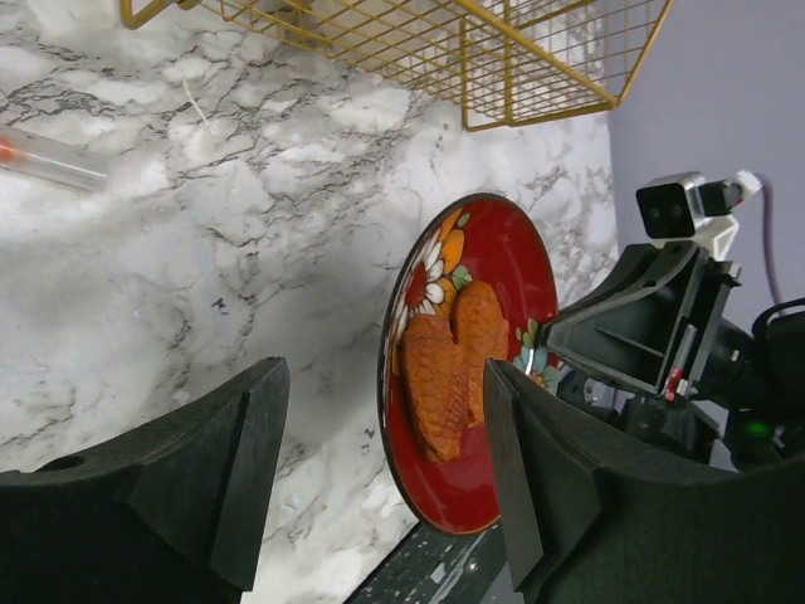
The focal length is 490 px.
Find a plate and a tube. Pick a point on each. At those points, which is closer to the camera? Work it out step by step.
Plate: at (512, 271), depth ~ 26.6 cm
Tube: at (50, 157), depth ~ 18.2 cm
Depths: 18.2 < 26.6
Answer: tube
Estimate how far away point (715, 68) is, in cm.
58.0
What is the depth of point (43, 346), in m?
0.186
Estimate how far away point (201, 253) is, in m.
0.233
